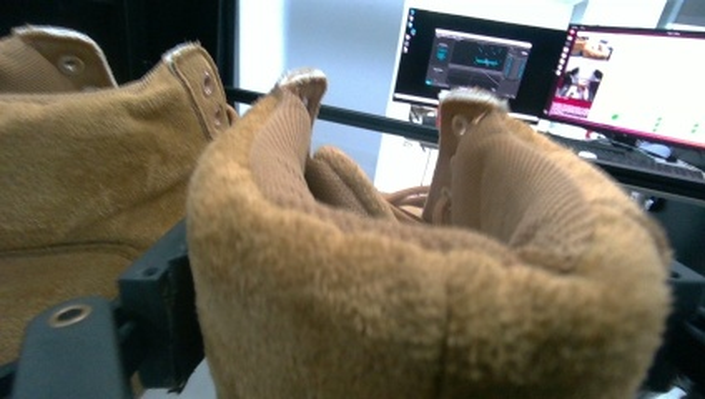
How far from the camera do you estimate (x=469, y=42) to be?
1.406 m

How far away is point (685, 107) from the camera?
119.3 centimetres

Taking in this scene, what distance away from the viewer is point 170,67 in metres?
0.127

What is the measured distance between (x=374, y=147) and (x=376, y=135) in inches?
2.14

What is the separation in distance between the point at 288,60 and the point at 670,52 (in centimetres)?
140.2

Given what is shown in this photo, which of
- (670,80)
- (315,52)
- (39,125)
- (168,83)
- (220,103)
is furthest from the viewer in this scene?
(315,52)

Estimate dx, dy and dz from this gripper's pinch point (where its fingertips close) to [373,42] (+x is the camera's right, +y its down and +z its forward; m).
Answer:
(0.079, -0.650, 1.368)

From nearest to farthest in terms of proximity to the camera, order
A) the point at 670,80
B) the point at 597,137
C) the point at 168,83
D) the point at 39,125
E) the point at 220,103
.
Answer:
1. the point at 39,125
2. the point at 168,83
3. the point at 220,103
4. the point at 670,80
5. the point at 597,137

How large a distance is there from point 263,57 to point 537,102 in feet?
3.888

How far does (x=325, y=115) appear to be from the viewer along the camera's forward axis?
1.046m

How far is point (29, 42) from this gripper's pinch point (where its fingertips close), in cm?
15.7

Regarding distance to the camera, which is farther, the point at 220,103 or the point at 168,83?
the point at 220,103

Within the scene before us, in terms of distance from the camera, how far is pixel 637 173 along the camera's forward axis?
836mm

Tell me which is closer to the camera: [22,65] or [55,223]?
[55,223]

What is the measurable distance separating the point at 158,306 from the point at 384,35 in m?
1.555

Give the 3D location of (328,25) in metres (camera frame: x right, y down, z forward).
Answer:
(-0.098, -0.723, 1.503)

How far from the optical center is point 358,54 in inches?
59.55

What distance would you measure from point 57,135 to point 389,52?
1518mm

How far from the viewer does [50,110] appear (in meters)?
0.098

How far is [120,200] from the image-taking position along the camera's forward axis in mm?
118

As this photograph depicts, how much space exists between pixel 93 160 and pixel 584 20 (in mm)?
1691

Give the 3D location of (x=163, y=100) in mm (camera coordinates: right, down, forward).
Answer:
(-64, -34, 123)

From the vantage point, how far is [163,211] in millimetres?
137

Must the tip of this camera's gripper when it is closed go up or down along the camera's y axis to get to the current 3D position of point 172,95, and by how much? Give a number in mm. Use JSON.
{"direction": "up", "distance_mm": 43}

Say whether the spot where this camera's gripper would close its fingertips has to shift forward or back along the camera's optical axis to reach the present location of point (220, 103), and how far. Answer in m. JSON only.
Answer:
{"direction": "forward", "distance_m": 0.042}

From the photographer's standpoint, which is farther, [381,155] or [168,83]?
[381,155]

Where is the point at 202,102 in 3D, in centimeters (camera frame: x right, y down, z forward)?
(-5.9, -3.8, 14.1)
